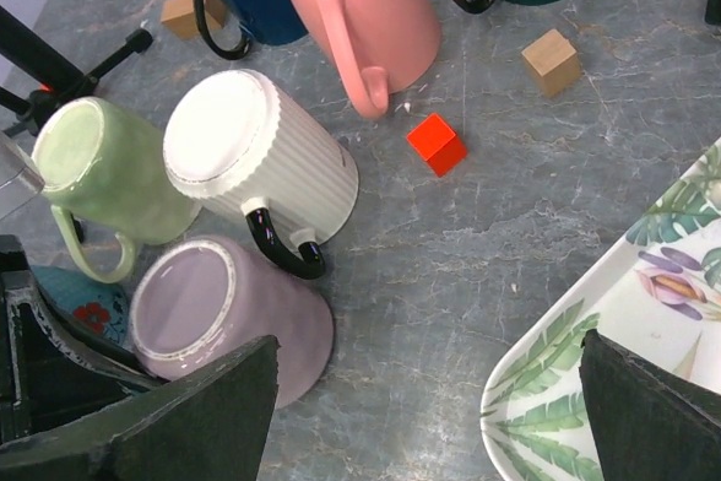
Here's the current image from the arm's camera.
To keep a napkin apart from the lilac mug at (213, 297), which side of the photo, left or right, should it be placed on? Right
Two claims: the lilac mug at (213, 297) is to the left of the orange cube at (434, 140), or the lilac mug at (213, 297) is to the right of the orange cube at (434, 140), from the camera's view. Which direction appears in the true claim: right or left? Left
